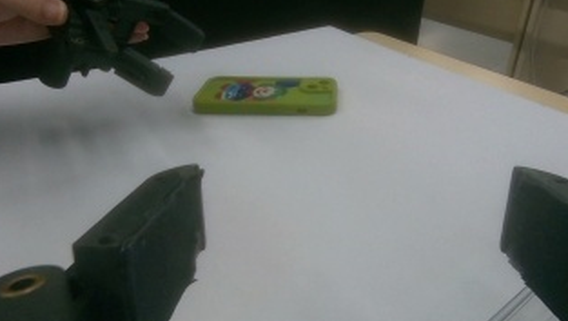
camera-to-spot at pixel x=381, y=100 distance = 42.7 cm
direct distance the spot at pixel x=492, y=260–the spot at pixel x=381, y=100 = 23.4 cm
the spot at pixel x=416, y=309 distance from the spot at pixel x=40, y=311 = 19.4 cm
